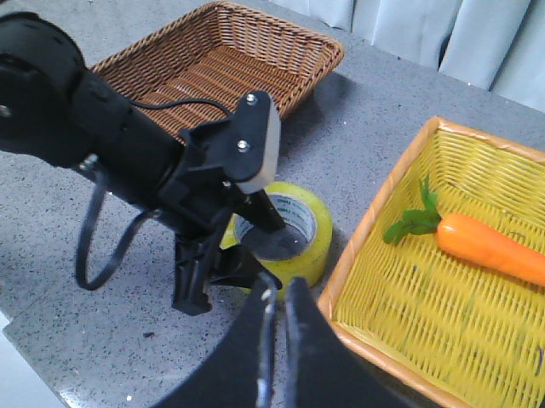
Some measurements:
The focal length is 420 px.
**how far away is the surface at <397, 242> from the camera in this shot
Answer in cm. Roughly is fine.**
41 cm

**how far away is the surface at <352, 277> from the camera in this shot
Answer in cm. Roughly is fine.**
35 cm

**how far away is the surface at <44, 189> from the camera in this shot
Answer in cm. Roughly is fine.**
48 cm

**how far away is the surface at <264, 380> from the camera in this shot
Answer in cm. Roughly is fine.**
7 cm

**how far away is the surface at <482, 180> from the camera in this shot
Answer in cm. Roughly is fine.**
45 cm

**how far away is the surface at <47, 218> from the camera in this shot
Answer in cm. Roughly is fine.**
45 cm

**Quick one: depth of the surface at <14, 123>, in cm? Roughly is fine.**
21 cm

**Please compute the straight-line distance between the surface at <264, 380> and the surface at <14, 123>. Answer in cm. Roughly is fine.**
21 cm

